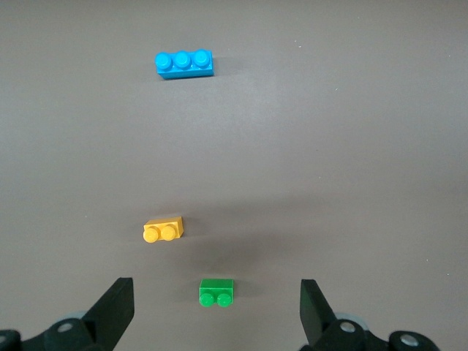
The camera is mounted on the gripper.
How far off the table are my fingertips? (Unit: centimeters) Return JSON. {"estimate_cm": 37.9}
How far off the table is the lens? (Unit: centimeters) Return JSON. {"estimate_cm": 53.4}
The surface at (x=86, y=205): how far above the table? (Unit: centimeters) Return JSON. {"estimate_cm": 0.0}
